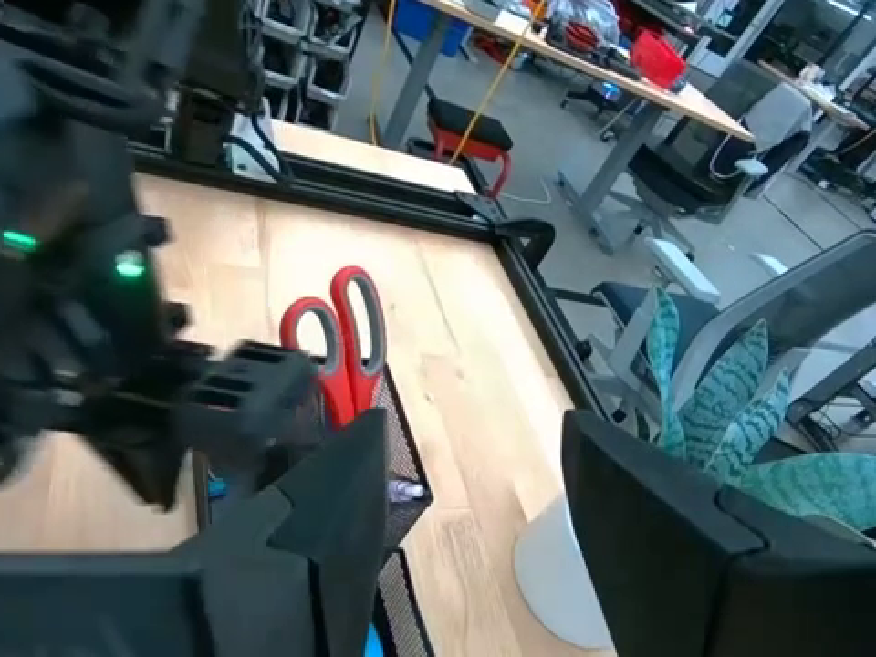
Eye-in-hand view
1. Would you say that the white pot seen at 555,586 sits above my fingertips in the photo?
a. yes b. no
b
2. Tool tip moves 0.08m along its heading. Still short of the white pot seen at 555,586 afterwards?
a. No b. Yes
b
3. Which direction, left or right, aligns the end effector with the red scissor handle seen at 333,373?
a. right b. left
b
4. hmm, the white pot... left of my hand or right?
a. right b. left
a
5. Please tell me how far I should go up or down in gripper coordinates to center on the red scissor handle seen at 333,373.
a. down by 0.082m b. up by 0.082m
a
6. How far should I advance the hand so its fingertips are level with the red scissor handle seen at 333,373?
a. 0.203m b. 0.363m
a
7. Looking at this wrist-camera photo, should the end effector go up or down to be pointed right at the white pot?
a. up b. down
b
